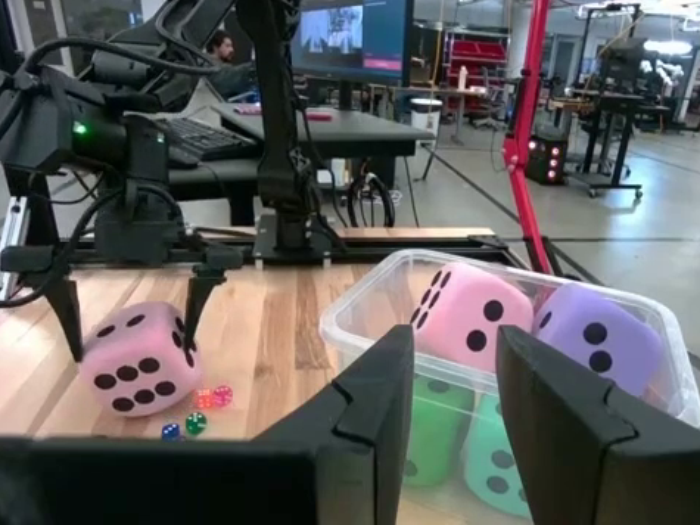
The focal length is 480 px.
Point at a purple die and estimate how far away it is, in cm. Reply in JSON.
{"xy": [584, 325], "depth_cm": 35.5}
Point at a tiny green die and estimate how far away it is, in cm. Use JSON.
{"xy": [195, 421], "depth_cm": 43.3}
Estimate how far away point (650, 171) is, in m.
5.399
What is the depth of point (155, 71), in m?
0.411
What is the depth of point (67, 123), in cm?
35.4
